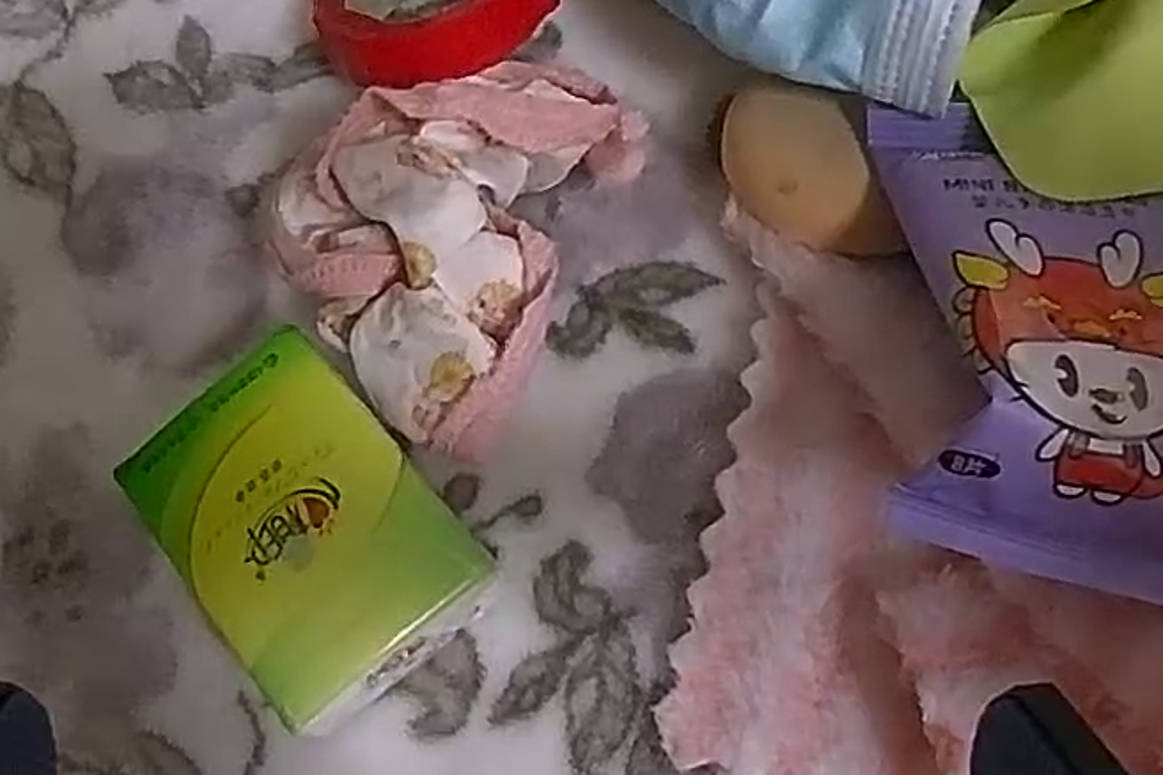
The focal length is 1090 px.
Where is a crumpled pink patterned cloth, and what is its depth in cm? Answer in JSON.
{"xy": [433, 245], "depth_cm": 19.5}
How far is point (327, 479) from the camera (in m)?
0.192
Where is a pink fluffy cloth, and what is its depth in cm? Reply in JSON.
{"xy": [850, 618], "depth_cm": 18.7}
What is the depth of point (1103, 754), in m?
0.087
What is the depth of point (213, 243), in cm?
24.1
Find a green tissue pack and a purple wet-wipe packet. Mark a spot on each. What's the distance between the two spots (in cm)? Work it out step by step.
Green tissue pack: pixel (309, 538), depth ~ 18.8 cm
Purple wet-wipe packet: pixel (1062, 387), depth ~ 14.7 cm
Offset across the image ~ 12.0 cm
Depth offset = 18.8 - 14.7 = 4.1 cm
Straight-line distance = sqrt(offset across the image**2 + depth offset**2) = sqrt(12.0**2 + 4.1**2) = 12.7 cm
